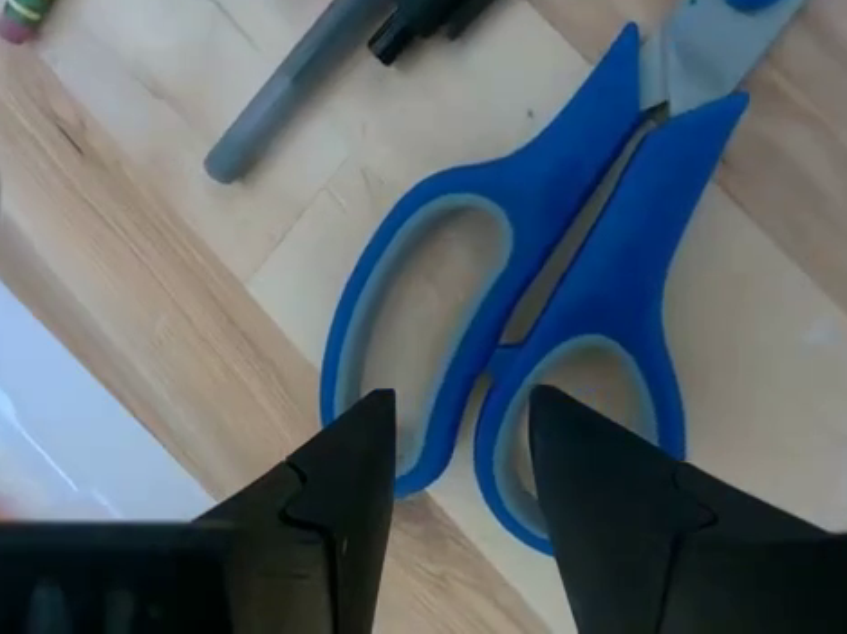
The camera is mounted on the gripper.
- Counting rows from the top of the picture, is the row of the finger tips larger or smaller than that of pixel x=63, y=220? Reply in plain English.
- The row number is larger for the finger tips.
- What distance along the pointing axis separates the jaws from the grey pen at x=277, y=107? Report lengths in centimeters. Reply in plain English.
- Counting only the direction the gripper points, the grey pen at x=277, y=107 is ahead of the jaw tips by 3.8 cm.
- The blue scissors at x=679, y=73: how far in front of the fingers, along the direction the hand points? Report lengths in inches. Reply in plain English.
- Only counting the approach direction, the blue scissors at x=679, y=73 is forward of the fingertip plane by 0.4 in.
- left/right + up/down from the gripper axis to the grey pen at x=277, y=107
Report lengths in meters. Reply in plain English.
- Aligning the claw with the grey pen at x=277, y=107 in the gripper frame takes 0.039 m to the left and 0.055 m up.
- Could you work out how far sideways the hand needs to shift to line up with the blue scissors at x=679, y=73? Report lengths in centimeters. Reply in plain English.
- Centering the tool tip on the blue scissors at x=679, y=73 calls for a sideways translation of 3.5 cm to the right.
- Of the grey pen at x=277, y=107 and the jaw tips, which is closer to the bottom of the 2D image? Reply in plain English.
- The jaw tips are nearer the bottom of the 2D image than the grey pen at x=277, y=107.
